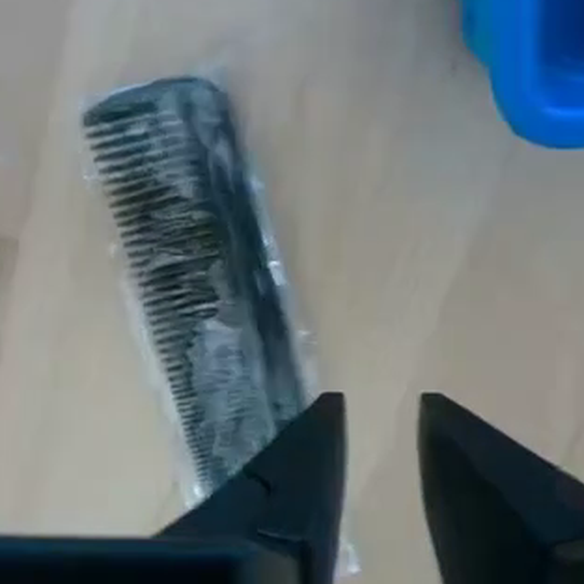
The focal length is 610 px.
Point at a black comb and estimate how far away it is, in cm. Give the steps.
Position in the image: (170, 161)
Opposite edges: (140, 299), (272, 258)
Size in the image = √((272 - 140)² + (299 - 258)²) = 138 px
Real size ≈ 3.1 cm
Distance = focal length · real size / size in the image = 610 · 3.1 / 138 = 13.7 cm
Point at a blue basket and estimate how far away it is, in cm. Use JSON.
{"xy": [560, 25], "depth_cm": 12.0}
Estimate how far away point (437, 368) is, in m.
0.145
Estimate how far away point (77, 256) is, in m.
0.131
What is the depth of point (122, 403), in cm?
14.2
